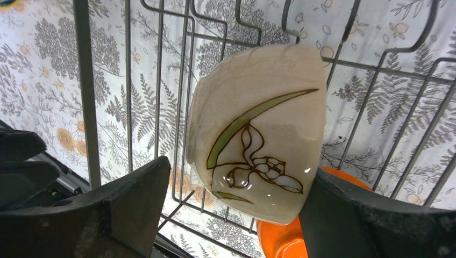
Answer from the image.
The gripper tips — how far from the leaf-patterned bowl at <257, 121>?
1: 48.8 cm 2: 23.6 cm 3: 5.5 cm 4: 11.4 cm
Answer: 3
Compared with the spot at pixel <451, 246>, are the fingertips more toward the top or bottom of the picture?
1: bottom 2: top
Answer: 2
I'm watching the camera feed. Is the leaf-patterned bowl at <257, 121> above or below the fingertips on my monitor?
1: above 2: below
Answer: 1
